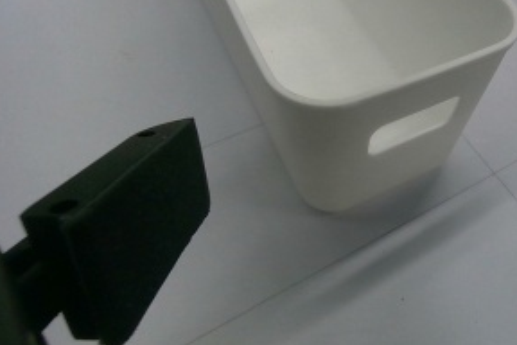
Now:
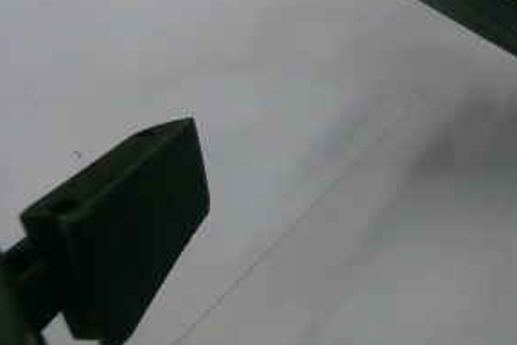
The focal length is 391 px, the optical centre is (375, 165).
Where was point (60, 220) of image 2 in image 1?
on the gripper
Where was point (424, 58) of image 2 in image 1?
out of view
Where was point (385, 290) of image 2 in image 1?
out of view
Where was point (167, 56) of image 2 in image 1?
out of view
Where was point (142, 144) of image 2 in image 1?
on the gripper
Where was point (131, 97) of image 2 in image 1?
out of view
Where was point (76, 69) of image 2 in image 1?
out of view
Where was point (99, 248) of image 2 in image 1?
on the gripper
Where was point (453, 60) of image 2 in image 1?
out of view
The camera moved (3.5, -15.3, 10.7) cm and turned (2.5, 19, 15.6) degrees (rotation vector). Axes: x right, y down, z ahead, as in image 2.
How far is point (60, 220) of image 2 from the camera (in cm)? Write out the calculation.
Match in image 1: it moves with the camera, so can't triangulate
Estimated depth ≈ 5.3 cm
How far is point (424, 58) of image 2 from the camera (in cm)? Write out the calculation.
Match in image 1: out of view, so can't triangulate
Estimated depth ≈ 32.7 cm
